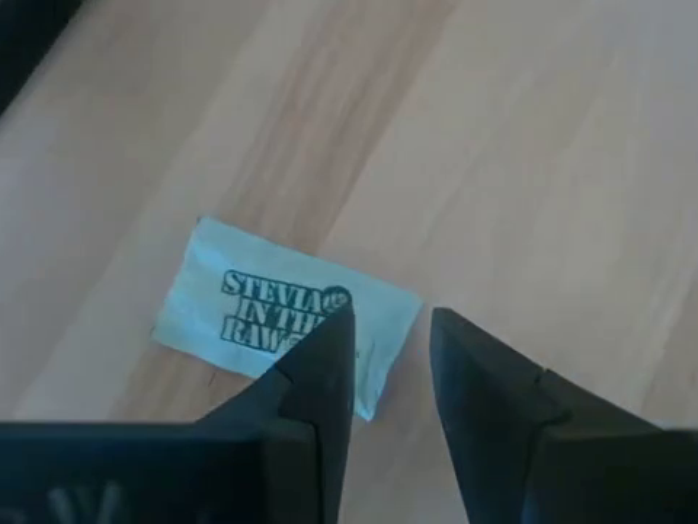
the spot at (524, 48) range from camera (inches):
5.3
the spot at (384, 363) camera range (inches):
4.7
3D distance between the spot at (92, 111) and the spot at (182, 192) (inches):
1.3
